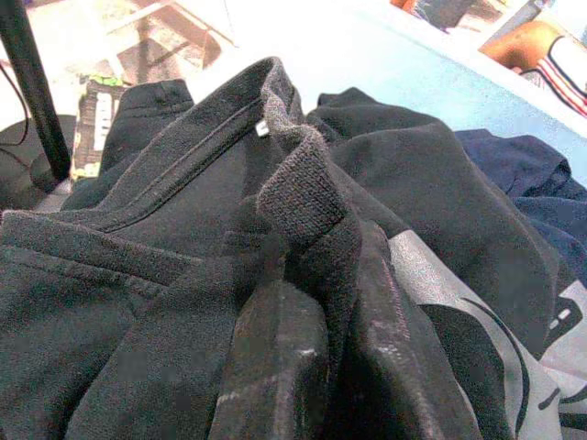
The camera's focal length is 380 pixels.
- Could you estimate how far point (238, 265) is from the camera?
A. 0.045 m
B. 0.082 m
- B
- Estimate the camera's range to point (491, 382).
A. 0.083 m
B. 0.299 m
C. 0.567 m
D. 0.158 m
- A
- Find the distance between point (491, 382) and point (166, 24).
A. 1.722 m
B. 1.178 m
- B
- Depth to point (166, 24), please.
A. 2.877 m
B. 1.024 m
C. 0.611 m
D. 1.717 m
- B
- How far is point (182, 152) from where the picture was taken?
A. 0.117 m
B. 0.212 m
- A
